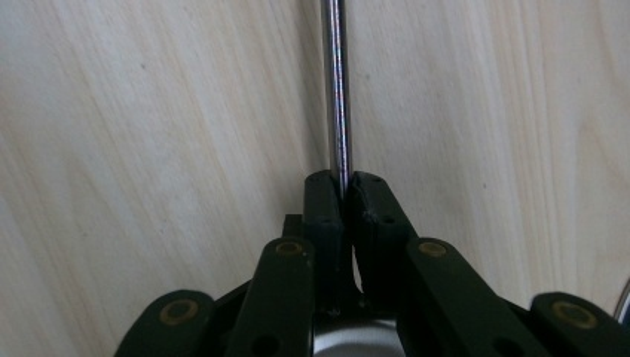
- Give me the depth of the thin shiny metal rod @ <336, 89>. Give it in cm. Round it.
= 9
- Measure how far the thin shiny metal rod @ <336, 89> and the pale wooden tabletop @ <147, 112> are from each other. Give it in cm. Round it.
= 6
- Looking at this photo, is the spot at pixel <336, 208> farther from the camera than the pale wooden tabletop @ <147, 112>? True or false?
= False
